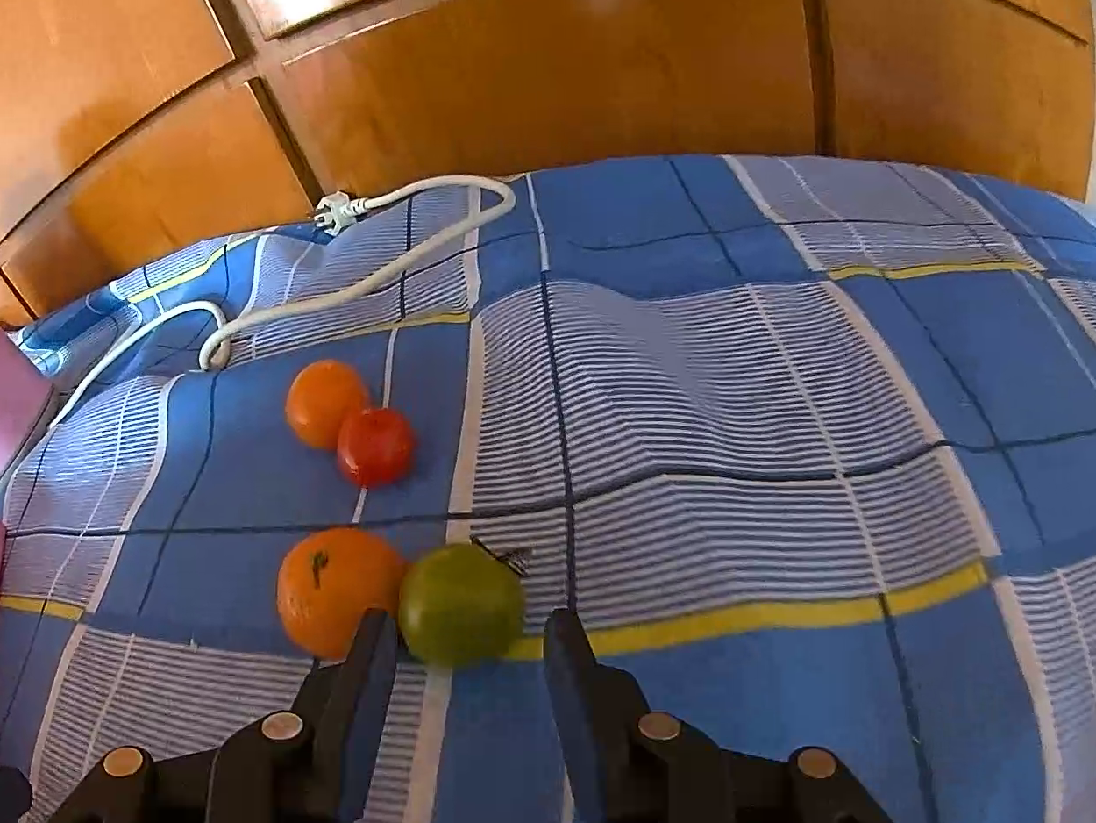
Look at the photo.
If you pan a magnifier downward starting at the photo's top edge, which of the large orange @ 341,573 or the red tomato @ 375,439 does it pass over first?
the red tomato
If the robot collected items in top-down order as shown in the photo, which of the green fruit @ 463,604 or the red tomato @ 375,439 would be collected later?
the green fruit
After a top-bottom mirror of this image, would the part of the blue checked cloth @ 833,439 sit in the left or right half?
right
